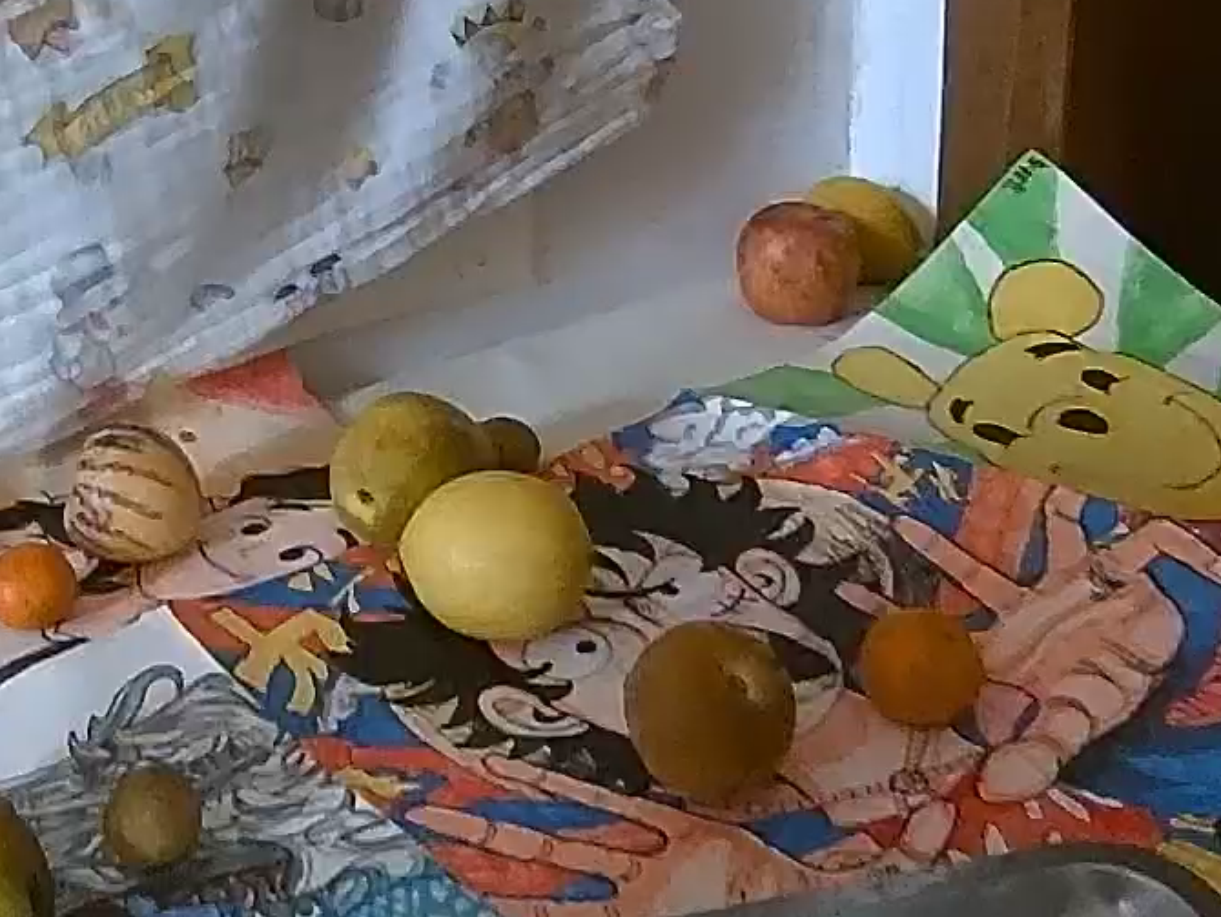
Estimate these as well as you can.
Real-world size, the orange at column 921, row 675 vs the striped fruit at column 132, row 502: the larger one is the striped fruit.
If the robot picked up the striped fruit at column 132, row 502, it would carry it to the orange at column 921, row 675 by moving it to the right in the frame.
Sliding the striped fruit at column 132, row 502 over to the orange at column 921, row 675 would move it in the image in this vertical direction: down.
